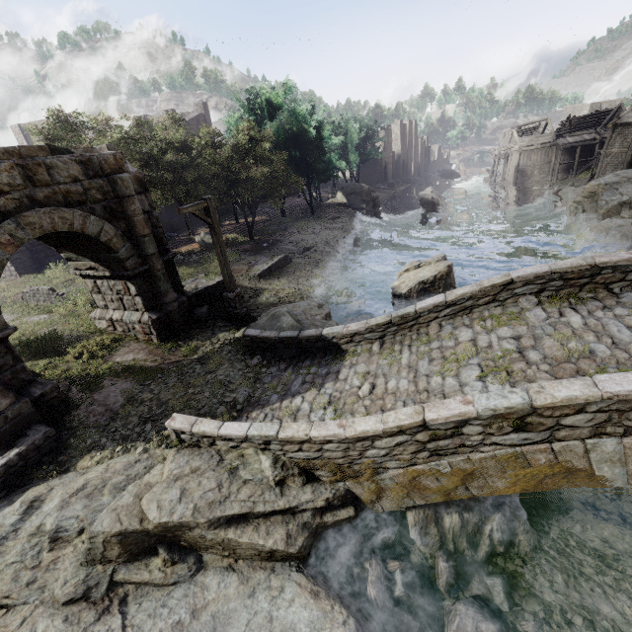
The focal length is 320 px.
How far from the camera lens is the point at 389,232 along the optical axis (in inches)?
1239

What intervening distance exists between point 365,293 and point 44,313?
15.6 metres

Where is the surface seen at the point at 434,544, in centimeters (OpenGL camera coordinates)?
(232, -449, -621)

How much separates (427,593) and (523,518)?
8.24ft

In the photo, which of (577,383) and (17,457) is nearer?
(577,383)

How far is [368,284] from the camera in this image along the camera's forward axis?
19.3m

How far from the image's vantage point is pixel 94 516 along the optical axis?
5.97 meters

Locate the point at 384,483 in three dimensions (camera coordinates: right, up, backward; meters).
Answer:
(1.28, -3.12, -5.88)

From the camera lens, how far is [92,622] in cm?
495

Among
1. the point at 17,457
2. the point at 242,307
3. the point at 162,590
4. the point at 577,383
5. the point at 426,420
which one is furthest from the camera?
the point at 242,307

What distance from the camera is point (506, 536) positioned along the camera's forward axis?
6.36 meters

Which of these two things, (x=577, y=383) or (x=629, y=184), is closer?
(x=577, y=383)

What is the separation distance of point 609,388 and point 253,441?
5817 millimetres

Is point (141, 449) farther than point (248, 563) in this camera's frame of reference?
Yes

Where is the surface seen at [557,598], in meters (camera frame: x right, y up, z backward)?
(4.38, -5.14, -5.74)

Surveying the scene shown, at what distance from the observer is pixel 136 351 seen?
36.1ft

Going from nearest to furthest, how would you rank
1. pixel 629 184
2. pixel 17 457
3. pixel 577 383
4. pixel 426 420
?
pixel 577 383 → pixel 426 420 → pixel 17 457 → pixel 629 184

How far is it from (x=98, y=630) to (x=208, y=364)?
18.9 feet

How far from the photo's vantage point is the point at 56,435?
7656 mm

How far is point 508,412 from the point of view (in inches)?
173

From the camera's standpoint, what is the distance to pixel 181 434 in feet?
23.6

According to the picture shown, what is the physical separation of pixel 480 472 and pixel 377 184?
67.6 m

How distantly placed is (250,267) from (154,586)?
1599 centimetres
